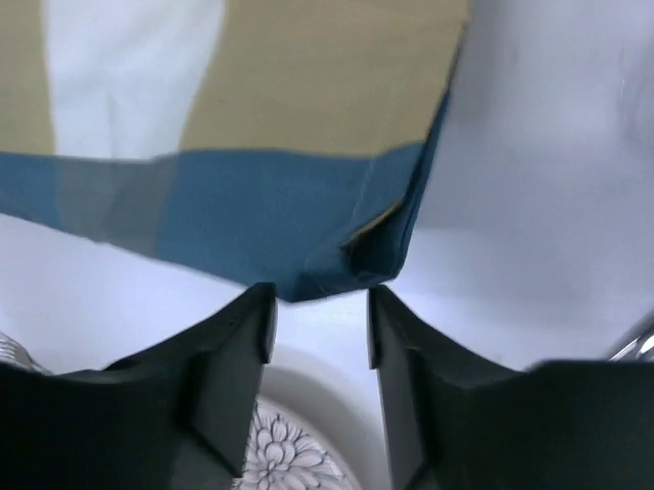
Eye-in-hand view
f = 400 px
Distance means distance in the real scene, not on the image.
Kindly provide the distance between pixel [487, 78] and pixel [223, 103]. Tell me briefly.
Around 15.9cm, point to point.
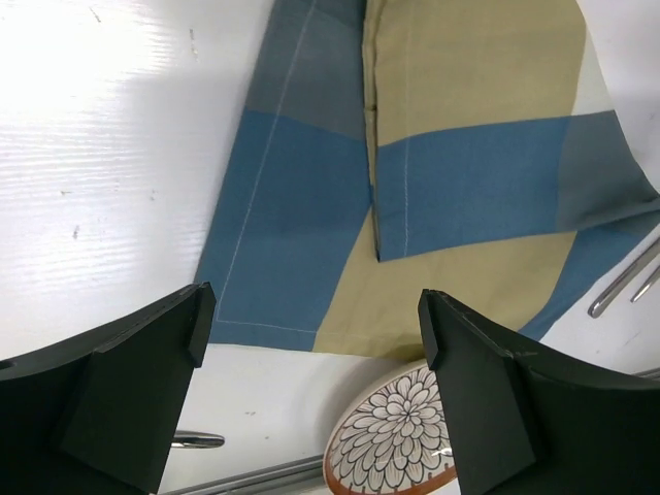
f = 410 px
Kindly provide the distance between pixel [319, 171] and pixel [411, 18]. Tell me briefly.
Around 10.6cm, point to point.
